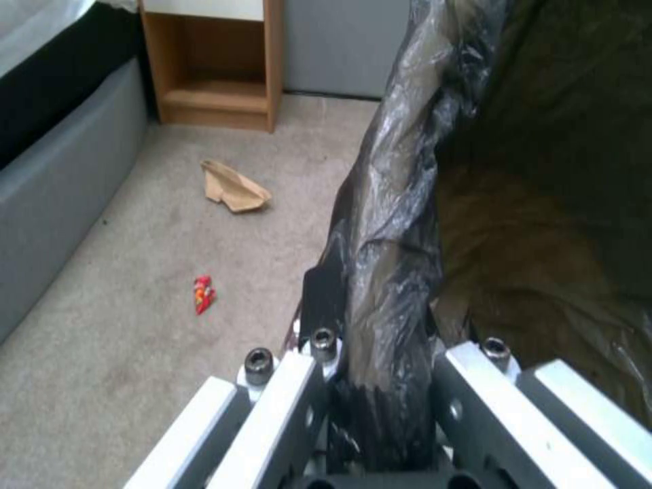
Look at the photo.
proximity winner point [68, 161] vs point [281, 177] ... point [68, 161]
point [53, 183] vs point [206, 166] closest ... point [53, 183]
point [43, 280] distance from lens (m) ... 0.628
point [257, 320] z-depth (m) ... 0.632
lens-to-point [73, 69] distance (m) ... 0.696
